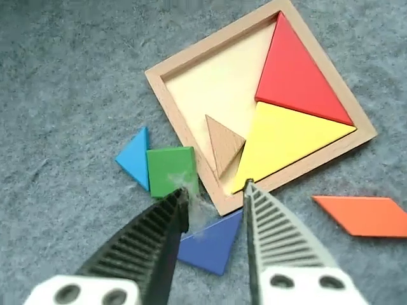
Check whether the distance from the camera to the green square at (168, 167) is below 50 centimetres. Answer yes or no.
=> Yes.
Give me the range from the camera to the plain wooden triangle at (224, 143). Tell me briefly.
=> 20.2 centimetres from the camera.
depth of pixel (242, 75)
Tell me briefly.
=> It's roughly 21.4 centimetres from the lens.
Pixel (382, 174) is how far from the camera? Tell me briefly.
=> Roughly 19.6 centimetres.
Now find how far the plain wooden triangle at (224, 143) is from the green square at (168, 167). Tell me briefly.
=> Looks like 4.2 centimetres.
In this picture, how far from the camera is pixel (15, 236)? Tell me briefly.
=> Its depth is about 22.0 centimetres.
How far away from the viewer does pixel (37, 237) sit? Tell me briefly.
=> Pixel (37, 237) sits about 21.8 centimetres away.
